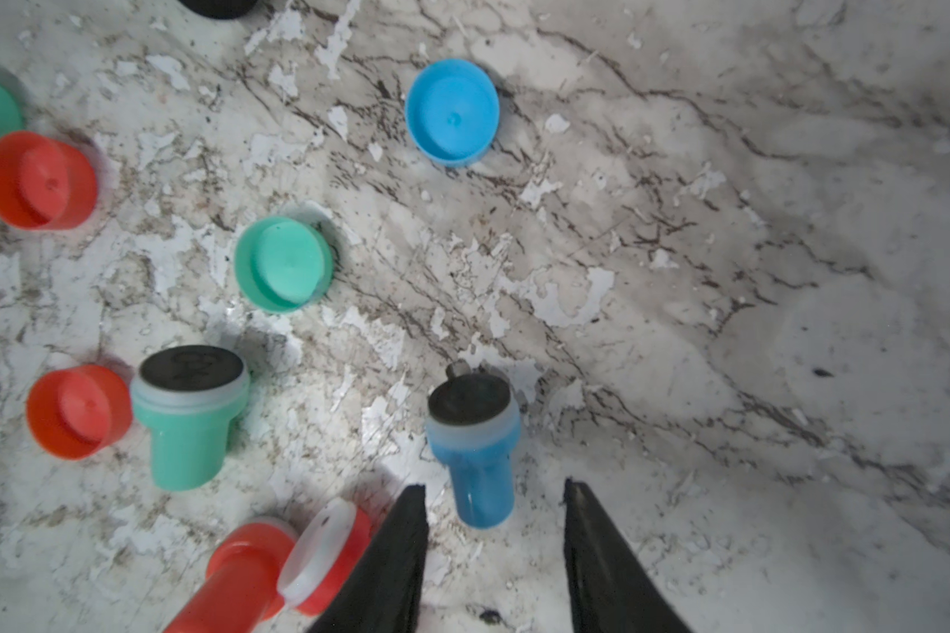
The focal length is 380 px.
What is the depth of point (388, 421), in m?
0.121
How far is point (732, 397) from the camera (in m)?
0.119
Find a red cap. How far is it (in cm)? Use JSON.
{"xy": [78, 401], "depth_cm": 12.1}
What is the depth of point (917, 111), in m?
0.113
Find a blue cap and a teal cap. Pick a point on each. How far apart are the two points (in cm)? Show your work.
Blue cap: pixel (451, 104), depth ≈ 11.2 cm
Teal cap: pixel (283, 258), depth ≈ 11.6 cm
Gap in the image plane ≈ 6.7 cm
Depth gap = 11.6 - 11.2 = 0.4 cm
Total distance = sqrt(gap in the image plane^2 + depth gap^2) = sqrt(6.7^2 + 0.4^2) = 6.7 cm
